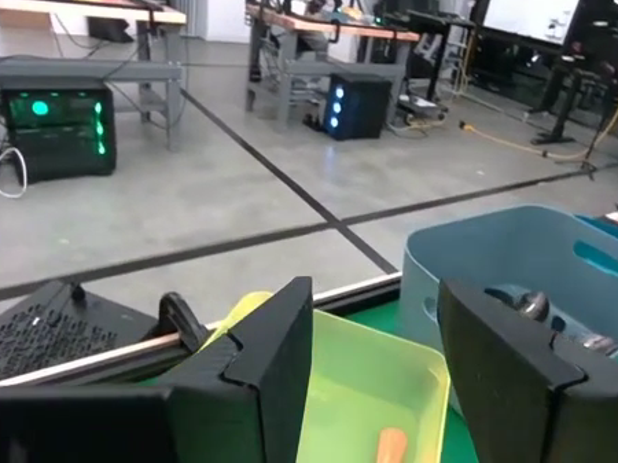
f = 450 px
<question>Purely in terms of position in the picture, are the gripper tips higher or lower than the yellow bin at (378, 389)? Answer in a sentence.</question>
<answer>In the picture, the gripper tips appear higher than the yellow bin at (378, 389).</answer>
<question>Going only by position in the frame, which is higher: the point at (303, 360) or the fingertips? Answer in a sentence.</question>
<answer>In the frame, the fingertips appear higher than the point at (303, 360).</answer>
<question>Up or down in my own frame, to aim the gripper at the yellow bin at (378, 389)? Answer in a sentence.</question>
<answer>To aim directly at the yellow bin at (378, 389), the end effector must shift, in its own frame, down.</answer>
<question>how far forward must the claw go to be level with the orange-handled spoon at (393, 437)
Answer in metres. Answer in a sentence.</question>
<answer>For the fingertips to be even with the orange-handled spoon at (393, 437), the arm must advance 0.179 metres.</answer>
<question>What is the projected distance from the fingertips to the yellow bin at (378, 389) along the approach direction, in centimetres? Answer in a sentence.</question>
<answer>The approach-axis offset between the TCP and the yellow bin at (378, 389) is 22.4 centimetres.</answer>
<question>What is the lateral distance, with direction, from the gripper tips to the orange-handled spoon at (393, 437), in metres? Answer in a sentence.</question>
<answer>To line the gripper up with the orange-handled spoon at (393, 437), it needs to move 0.036 metres right.</answer>
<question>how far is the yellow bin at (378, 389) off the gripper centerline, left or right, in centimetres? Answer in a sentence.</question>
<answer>Compared with the fingertips, the yellow bin at (378, 389) sits off to the side by 2.7 centimetres right.</answer>
